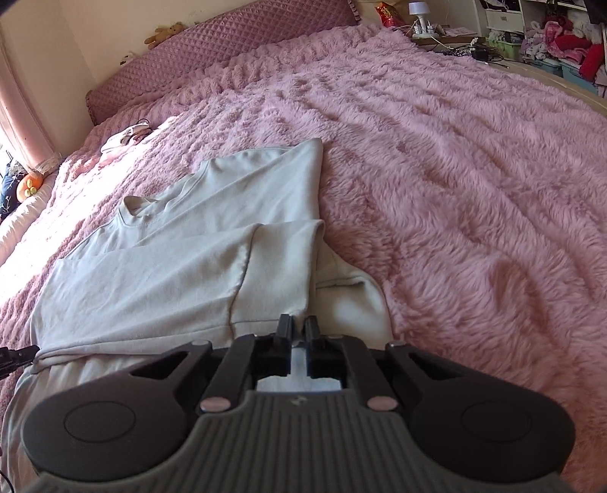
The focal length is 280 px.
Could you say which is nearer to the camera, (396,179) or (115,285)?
(396,179)

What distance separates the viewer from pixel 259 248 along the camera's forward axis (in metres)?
0.22

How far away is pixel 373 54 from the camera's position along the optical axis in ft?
2.69

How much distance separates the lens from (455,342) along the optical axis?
0.415ft

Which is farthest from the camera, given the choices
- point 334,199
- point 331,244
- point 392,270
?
point 334,199

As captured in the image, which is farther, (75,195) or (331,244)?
(75,195)

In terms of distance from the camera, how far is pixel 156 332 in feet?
0.62

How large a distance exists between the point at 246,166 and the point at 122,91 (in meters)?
1.99

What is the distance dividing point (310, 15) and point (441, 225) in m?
1.85

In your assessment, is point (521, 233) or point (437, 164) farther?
point (437, 164)

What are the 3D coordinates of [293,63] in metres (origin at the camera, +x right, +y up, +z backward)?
(-0.026, 0.952, -1.172)

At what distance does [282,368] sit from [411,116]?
35.3cm

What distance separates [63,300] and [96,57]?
246.1 cm

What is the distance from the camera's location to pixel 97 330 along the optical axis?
222mm

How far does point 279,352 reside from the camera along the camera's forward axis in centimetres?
9.3

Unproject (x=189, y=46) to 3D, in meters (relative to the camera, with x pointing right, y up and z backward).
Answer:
(-0.720, 1.390, -1.398)

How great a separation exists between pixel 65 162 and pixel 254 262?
1.64m

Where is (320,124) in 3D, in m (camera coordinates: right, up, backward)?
(0.031, 0.190, -0.380)

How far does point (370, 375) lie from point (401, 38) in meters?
1.33

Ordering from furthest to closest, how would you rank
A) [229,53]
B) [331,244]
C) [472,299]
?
[229,53], [331,244], [472,299]

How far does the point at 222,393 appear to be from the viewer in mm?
61

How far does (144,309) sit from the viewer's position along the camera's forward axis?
216 mm

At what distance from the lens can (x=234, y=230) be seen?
0.804ft
